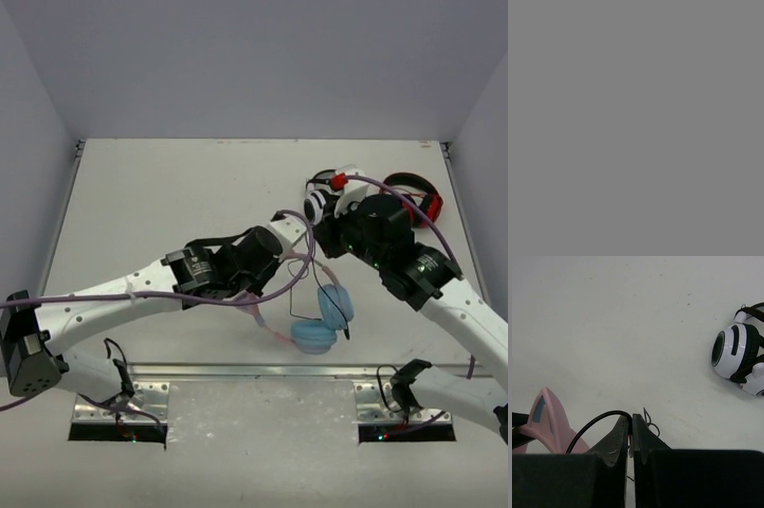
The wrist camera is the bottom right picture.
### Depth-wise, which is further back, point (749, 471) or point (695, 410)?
point (695, 410)

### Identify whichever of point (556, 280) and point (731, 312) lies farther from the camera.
point (556, 280)

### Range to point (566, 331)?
~19.2in

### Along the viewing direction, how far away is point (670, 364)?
~17.1in

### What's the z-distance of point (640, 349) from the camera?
~17.8in

